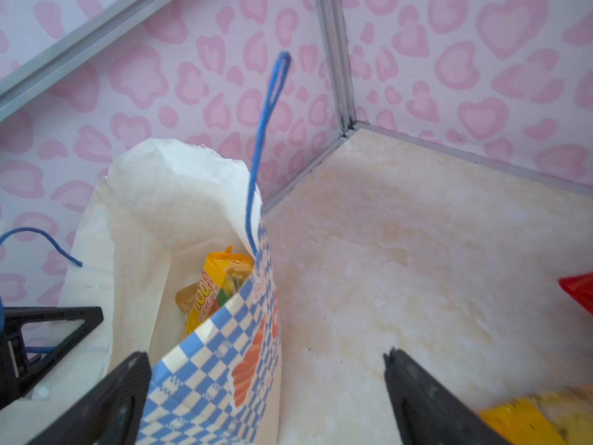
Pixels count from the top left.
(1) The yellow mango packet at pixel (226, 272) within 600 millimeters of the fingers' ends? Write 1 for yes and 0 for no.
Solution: 1
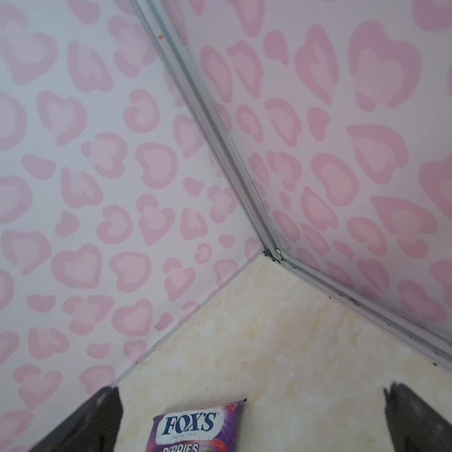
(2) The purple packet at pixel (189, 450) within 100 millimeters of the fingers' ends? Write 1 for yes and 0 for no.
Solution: 0
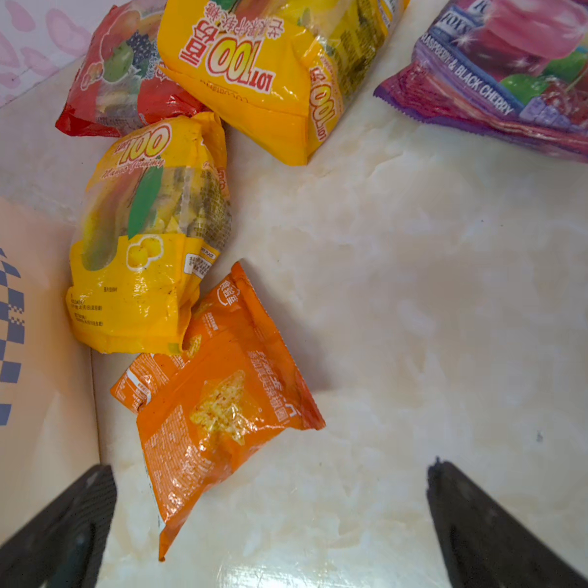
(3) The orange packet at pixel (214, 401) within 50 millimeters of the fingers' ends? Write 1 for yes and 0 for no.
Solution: 0
